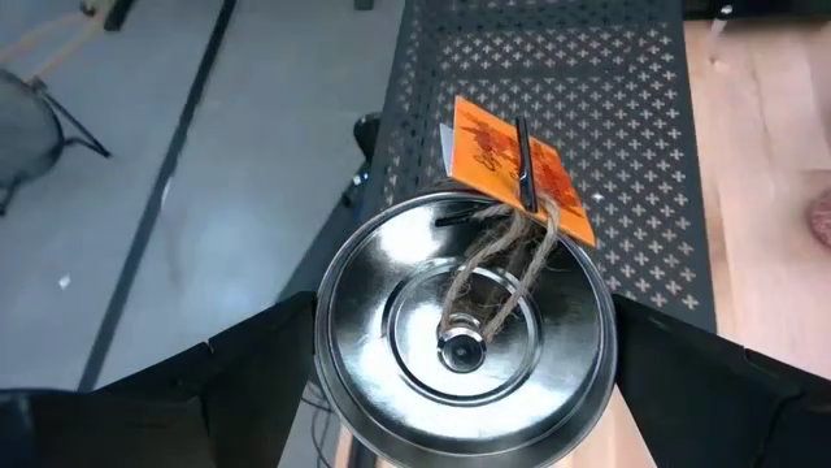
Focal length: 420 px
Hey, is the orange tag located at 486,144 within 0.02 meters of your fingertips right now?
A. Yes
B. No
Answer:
B. No
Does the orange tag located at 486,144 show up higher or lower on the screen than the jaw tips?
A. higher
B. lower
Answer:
A. higher
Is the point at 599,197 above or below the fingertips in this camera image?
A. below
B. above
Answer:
B. above
